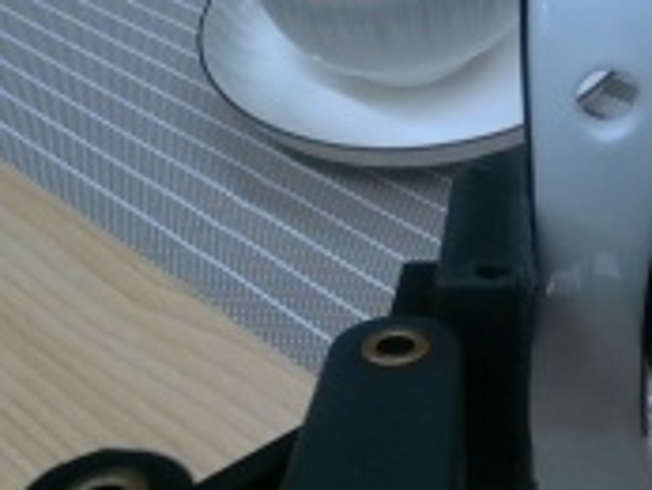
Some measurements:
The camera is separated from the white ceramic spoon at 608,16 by 80 millimeters.
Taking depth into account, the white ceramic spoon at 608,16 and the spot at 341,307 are 204 millimeters apart.
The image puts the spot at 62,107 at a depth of 381 millimeters.
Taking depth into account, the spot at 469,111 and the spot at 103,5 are 212 millimeters apart.
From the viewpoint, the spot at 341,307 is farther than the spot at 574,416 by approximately 186 millimeters.
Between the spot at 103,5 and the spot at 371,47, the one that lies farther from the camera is the spot at 103,5.
